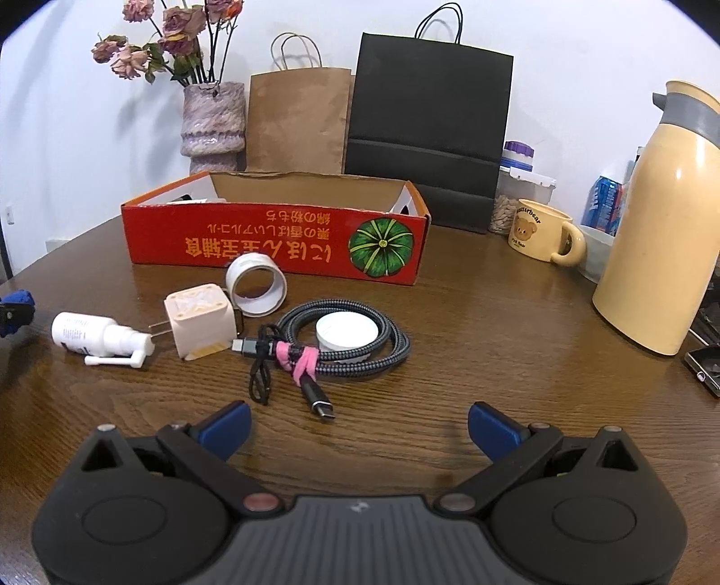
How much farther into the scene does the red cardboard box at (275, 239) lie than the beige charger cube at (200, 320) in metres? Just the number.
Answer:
0.105
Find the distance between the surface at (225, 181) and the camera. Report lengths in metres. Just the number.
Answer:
0.466
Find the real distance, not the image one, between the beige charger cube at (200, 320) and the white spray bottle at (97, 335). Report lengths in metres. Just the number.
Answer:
0.079
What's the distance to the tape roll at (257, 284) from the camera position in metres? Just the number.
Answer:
0.290
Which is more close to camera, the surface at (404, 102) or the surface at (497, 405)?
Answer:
surface at (497, 405)
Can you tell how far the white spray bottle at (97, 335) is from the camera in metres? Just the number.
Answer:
0.170
